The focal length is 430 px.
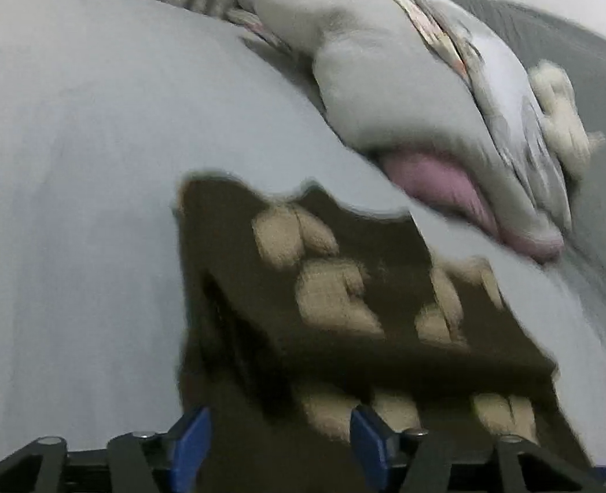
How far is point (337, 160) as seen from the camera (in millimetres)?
639

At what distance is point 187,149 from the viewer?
42.1cm

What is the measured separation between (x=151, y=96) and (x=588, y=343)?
0.84 metres

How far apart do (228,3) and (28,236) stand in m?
2.36

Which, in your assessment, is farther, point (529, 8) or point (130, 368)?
point (529, 8)

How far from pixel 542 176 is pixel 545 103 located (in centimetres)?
21.6

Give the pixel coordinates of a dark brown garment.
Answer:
(348, 317)

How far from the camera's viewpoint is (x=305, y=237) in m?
0.30

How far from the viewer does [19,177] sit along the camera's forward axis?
0.26m

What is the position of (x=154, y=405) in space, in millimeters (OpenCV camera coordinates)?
(-71, 75, 189)

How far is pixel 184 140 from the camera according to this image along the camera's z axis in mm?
435

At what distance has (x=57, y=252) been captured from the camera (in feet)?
0.75

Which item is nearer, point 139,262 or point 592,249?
point 139,262

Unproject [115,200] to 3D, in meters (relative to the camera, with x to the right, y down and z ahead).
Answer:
(-0.137, -0.037, 0.298)

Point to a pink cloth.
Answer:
(436,183)

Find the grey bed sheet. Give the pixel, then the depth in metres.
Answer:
(0, 200), 0.236 metres

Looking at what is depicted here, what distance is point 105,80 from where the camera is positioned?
47.2 centimetres

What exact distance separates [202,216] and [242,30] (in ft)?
4.29

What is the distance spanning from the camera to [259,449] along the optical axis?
17.4 cm

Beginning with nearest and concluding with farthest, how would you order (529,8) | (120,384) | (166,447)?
(166,447) → (120,384) → (529,8)
